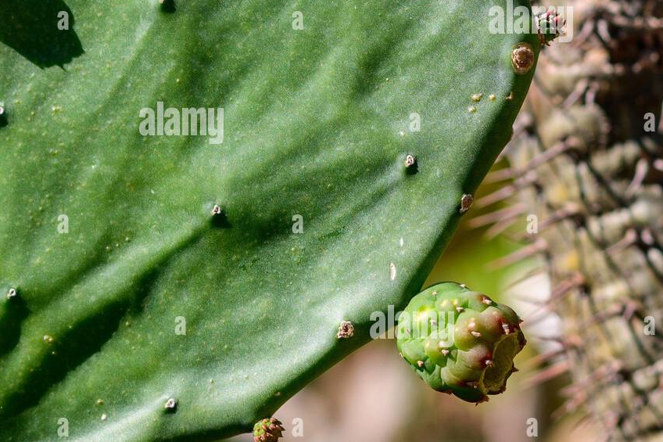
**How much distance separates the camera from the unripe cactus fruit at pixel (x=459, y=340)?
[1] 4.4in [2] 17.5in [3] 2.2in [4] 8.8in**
[2]

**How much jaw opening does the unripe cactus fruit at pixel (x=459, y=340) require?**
1.1in

